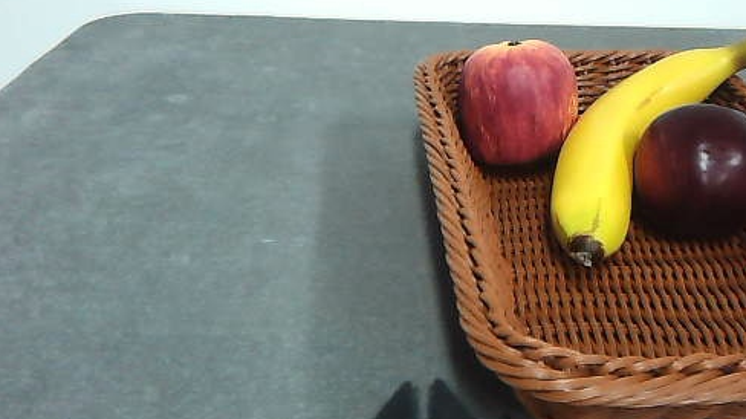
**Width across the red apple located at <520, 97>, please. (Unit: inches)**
2.6 in

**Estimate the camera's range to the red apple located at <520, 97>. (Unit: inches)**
14.9 in

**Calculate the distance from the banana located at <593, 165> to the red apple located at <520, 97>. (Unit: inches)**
2.4 in

